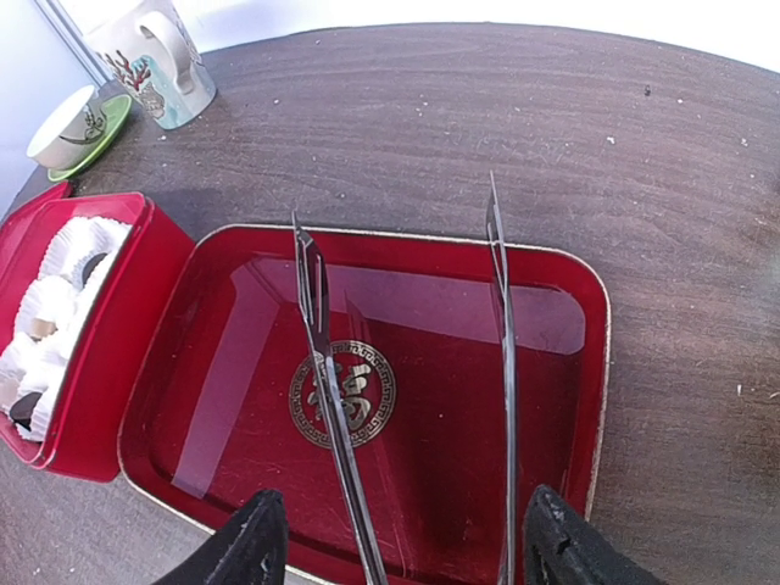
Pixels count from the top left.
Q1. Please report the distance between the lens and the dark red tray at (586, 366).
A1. Approx. 174 mm.

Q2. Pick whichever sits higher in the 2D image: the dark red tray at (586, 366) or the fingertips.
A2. The dark red tray at (586, 366).

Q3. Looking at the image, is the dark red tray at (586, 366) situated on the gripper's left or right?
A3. Right.

